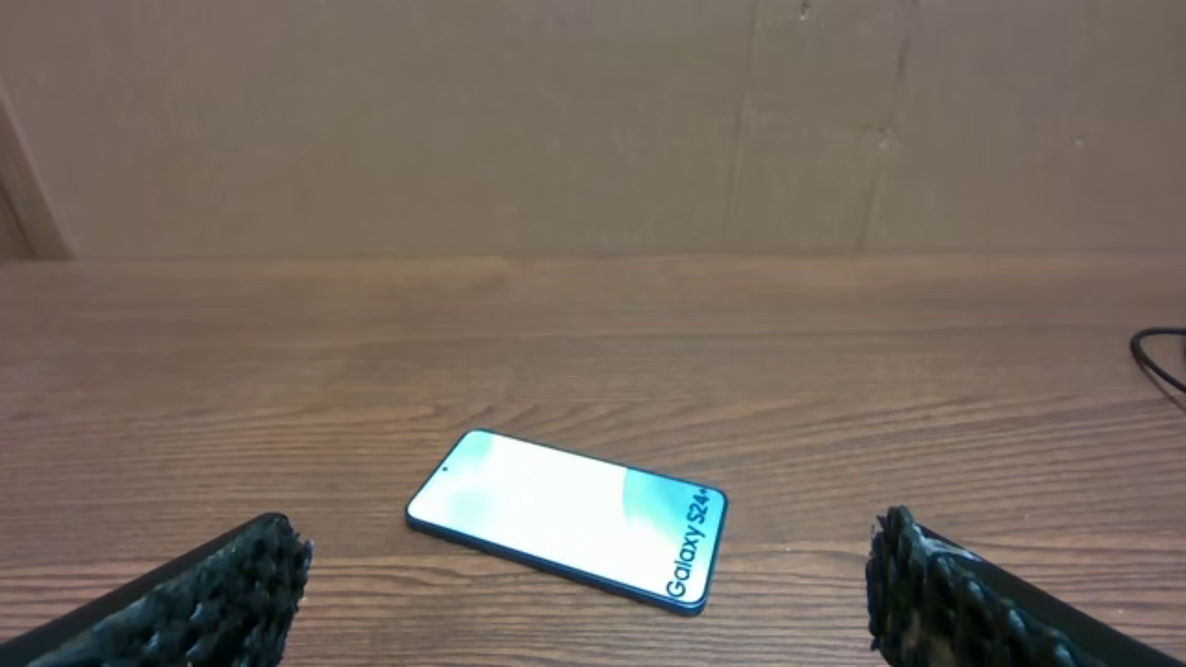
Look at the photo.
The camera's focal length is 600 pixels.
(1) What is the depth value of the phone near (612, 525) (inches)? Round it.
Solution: 12 in
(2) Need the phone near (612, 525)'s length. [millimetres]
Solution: 155 mm
